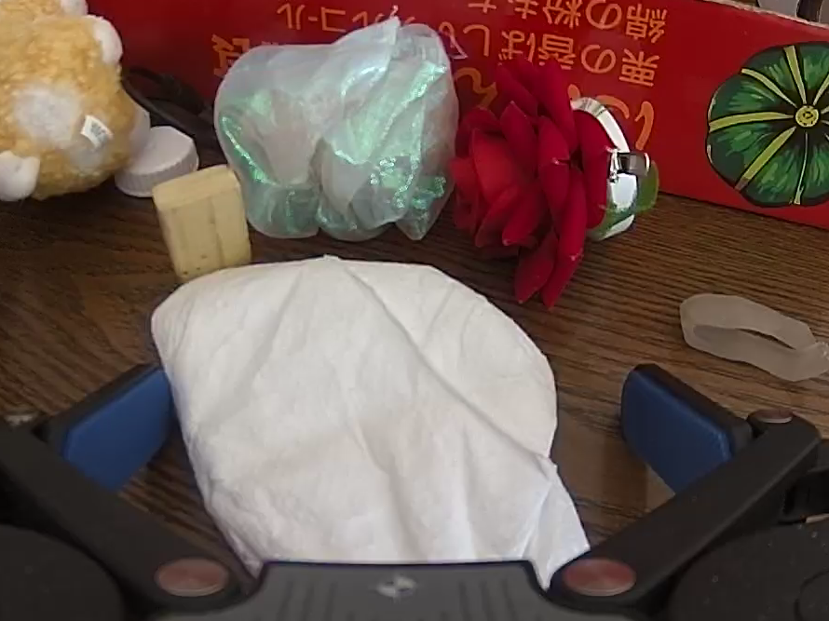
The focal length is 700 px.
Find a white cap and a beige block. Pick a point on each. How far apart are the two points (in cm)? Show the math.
White cap: at (161, 158), depth ≈ 21.5 cm
Beige block: at (203, 223), depth ≈ 17.1 cm
Offset in the image plane ≈ 3.4 cm
Depth offset = 21.5 - 17.1 = 4.4 cm
Total distance = sqrt(offset in the image plane^2 + depth offset^2) = sqrt(3.4^2 + 4.4^2) = 5.6 cm
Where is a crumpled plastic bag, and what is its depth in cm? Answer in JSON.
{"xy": [343, 135], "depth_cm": 16.2}
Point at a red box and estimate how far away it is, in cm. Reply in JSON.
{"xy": [492, 42], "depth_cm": 20.3}
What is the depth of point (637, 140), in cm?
20.7
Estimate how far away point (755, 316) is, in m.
0.17
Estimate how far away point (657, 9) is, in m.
0.18
